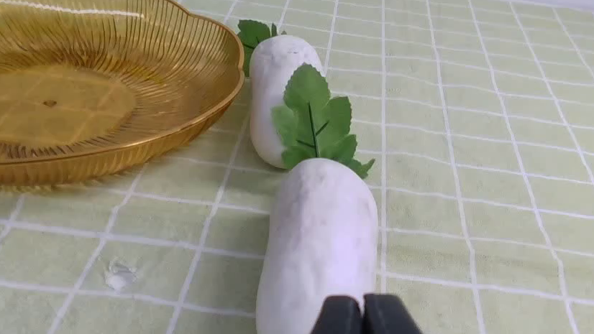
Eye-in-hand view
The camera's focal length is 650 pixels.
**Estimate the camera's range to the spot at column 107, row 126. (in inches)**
16.6 in.

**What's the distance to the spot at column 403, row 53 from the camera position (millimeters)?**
574 mm.

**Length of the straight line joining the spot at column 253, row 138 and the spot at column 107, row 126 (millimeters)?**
96 mm.

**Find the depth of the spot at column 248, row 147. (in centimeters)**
42.1 cm.

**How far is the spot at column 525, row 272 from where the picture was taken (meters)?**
0.344 m.

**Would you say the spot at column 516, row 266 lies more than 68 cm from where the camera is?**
No.

